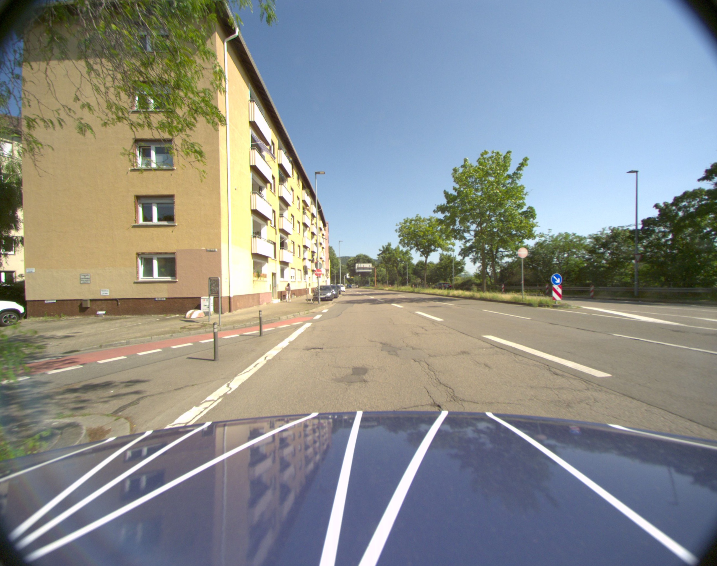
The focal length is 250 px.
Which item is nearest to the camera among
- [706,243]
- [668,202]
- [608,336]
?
[608,336]

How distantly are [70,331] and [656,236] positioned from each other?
37.0 m

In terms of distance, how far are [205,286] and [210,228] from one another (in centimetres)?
312

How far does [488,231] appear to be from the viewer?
1949 cm

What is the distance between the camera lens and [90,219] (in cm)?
1229

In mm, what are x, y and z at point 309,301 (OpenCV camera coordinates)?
(-4531, 1398, 22514)

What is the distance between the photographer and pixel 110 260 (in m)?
12.3

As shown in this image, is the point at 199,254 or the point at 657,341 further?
the point at 199,254

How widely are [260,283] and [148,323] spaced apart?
699 centimetres

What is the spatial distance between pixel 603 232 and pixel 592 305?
1554 cm

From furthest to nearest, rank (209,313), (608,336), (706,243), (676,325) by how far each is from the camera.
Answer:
(706,243), (209,313), (676,325), (608,336)

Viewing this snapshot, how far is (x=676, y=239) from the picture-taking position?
62.3 feet

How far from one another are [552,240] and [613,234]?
644 centimetres

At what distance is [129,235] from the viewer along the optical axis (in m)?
12.3

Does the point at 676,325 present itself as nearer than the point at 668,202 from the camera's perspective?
Yes

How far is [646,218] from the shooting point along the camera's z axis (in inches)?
825

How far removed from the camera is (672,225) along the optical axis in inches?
774

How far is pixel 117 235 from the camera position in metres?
12.3

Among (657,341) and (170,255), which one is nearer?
(657,341)

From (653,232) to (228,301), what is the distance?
3136 cm

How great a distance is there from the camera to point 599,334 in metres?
7.16

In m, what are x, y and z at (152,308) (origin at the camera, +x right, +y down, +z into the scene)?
(-10.18, 1.12, 12.38)

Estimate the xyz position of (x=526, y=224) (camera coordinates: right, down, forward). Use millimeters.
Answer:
(10806, -3953, 16311)
